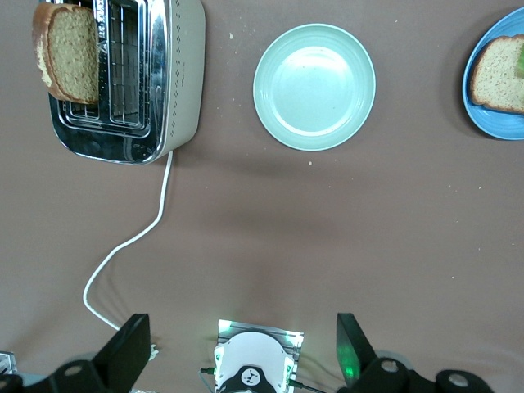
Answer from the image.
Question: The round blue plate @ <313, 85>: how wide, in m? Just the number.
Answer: 0.198

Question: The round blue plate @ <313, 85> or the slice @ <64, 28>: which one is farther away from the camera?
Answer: round blue plate

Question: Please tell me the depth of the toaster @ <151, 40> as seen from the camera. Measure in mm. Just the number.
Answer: 364

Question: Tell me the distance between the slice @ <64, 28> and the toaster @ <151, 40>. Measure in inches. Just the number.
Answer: 3.6

